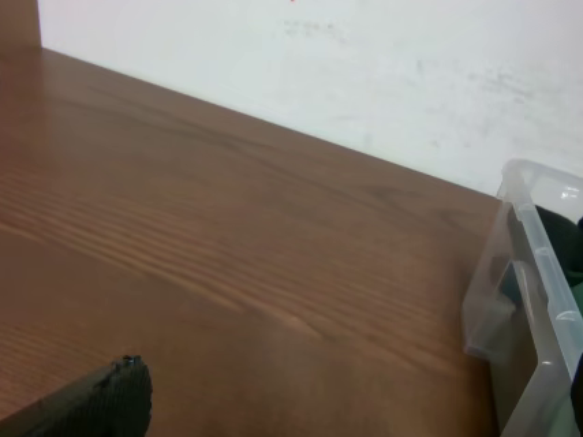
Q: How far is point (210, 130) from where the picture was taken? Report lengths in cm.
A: 57.3 cm
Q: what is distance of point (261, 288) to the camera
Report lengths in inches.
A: 14.0 in
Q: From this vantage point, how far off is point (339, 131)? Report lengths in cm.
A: 60.8 cm
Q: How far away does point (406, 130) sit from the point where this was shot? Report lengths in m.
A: 0.577 m
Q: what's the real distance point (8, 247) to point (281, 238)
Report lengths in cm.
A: 20.5 cm
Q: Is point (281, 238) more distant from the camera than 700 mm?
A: No
